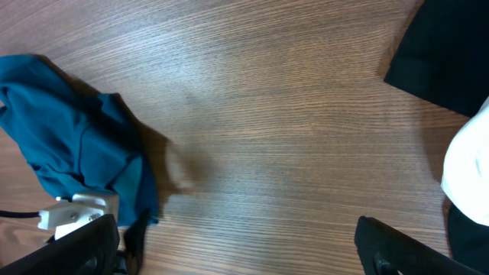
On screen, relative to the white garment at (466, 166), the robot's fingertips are lower.
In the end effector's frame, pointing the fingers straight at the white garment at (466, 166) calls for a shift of 19.1 centimetres to the right and 3.9 centimetres down.
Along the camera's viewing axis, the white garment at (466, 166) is 20.9 centimetres out.
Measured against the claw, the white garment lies right.
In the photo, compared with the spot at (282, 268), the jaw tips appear higher.
